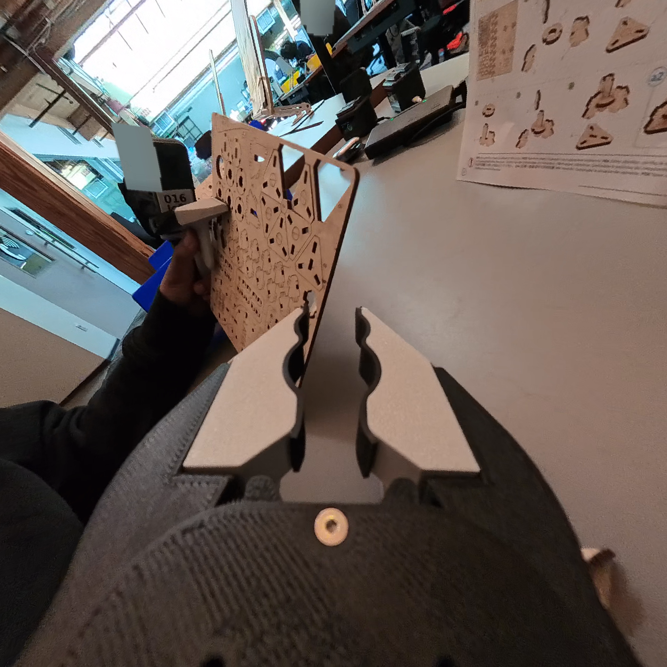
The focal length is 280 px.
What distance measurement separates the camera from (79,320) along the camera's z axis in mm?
3641

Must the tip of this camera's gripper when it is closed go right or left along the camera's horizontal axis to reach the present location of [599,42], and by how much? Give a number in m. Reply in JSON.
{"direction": "right", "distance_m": 0.150}

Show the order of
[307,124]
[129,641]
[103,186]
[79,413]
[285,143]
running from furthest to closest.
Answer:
[103,186]
[307,124]
[79,413]
[285,143]
[129,641]

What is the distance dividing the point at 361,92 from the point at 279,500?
2.334 feet

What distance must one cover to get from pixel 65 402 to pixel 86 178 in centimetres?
388.9

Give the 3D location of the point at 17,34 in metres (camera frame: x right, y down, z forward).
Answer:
(-4.153, -3.925, 3.678)

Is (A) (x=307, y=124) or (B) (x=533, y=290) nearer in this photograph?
(B) (x=533, y=290)

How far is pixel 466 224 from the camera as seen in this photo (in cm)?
24.4

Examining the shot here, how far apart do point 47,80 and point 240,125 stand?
7.19 meters

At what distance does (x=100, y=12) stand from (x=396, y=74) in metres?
6.31

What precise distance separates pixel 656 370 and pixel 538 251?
9.7cm

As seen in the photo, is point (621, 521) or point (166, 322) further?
point (166, 322)

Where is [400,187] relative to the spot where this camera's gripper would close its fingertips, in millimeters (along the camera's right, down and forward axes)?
(85, -170, 200)

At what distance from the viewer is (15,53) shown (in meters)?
3.81

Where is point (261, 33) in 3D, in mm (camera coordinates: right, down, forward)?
(-1122, -4642, 4336)

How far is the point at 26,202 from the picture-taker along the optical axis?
1.35 metres

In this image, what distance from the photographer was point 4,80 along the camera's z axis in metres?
3.90

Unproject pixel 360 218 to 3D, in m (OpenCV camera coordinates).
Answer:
(0.036, -0.150, 0.366)

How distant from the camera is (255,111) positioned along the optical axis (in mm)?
1086

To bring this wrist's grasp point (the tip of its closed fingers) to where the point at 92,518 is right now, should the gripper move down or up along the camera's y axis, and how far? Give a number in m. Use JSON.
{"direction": "down", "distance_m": 0.050}

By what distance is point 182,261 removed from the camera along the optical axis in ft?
0.97

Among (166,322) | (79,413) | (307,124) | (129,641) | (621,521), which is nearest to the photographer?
(129,641)

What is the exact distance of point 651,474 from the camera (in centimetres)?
10.4

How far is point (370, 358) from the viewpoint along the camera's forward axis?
4.00 inches

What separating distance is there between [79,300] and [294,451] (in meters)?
5.17

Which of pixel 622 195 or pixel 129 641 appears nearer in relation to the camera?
pixel 129 641

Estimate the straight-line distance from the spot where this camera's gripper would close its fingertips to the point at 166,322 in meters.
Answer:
0.26
